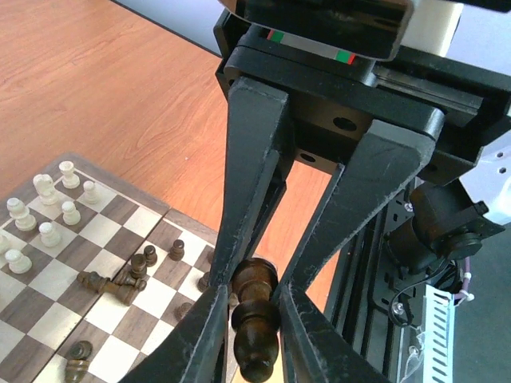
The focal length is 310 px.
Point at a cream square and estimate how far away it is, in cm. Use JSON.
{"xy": [52, 329], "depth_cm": 26.3}
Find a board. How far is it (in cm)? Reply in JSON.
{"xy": [49, 311], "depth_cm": 27.0}
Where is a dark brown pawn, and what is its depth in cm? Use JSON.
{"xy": [176, 253], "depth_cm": 32.0}
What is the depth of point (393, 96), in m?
0.092
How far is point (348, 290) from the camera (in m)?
0.411
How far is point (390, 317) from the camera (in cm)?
38.4
